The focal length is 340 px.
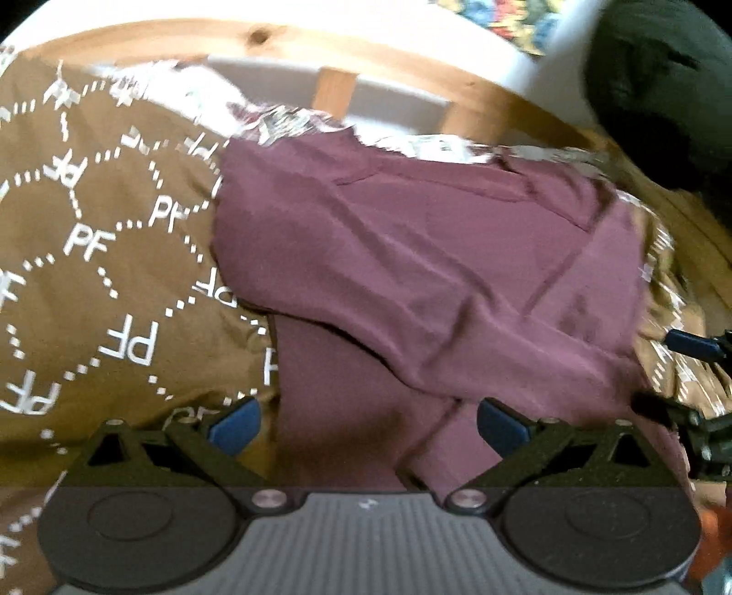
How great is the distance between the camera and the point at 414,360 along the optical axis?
21.0cm

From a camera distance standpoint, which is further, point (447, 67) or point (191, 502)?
point (447, 67)

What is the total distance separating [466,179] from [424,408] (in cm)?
25.5

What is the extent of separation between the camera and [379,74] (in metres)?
0.355

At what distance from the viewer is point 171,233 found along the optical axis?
0.673ft

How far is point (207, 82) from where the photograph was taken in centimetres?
28.0

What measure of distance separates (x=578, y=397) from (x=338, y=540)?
250 millimetres

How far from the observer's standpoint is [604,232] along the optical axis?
31.9cm

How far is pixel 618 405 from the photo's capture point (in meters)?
0.229

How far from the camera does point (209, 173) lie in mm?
247

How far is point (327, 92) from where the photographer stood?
35.8 centimetres

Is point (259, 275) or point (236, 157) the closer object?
point (259, 275)

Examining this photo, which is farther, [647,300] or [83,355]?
[647,300]

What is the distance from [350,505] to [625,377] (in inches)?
12.02

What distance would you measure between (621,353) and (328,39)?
47.2cm

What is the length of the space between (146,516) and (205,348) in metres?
0.144

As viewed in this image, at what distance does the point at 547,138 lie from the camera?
477mm

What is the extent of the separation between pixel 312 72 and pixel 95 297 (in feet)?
1.174

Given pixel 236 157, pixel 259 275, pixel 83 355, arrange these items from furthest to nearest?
pixel 236 157, pixel 259 275, pixel 83 355

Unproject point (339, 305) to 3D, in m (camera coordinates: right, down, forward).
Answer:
(-0.019, -0.007, 0.213)

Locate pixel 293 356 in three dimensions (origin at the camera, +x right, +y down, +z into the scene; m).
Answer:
(-0.043, 0.023, 0.188)

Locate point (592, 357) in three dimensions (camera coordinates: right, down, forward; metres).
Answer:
(0.196, 0.036, 0.251)

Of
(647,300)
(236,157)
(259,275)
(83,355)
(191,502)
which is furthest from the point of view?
(647,300)
